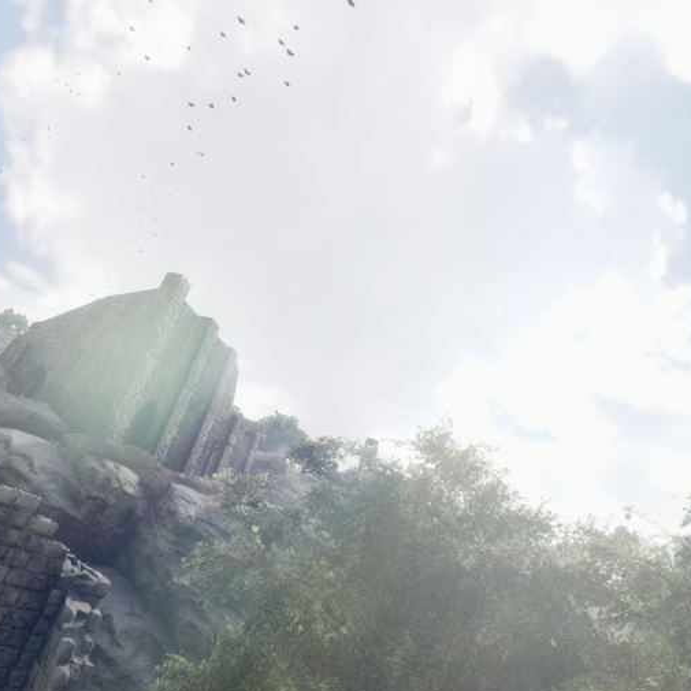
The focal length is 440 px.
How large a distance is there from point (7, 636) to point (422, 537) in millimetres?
10383

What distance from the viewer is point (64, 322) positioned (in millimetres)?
29002

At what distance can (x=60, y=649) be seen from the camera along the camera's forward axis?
8.63m

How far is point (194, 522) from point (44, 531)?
8507mm

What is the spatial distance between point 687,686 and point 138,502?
19.5m

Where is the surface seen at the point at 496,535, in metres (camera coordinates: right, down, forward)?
(3.43, 4.44, 10.16)

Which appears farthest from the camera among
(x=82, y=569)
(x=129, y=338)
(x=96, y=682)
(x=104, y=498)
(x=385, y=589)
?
(x=129, y=338)

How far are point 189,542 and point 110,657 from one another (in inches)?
193

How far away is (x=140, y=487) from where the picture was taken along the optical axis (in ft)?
64.4

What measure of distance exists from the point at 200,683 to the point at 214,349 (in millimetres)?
29197

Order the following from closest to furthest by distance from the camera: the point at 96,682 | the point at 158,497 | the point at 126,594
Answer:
the point at 96,682 < the point at 126,594 < the point at 158,497

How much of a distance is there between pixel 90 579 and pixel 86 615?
1.06 m

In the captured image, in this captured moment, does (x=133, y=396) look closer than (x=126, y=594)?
No

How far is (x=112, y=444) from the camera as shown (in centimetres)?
2057

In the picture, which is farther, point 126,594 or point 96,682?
point 126,594

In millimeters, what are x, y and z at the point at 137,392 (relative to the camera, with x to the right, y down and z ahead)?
(-12873, 2965, 25868)

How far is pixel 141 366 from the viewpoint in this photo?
26004 millimetres

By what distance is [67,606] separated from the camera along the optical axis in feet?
32.1

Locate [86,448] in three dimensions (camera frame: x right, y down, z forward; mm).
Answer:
(-12524, 5024, 19908)

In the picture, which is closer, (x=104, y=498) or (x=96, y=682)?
(x=96, y=682)

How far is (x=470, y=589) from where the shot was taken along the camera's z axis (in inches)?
309

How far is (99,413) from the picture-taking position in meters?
24.3

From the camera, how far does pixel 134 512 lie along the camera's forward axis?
18.2 m
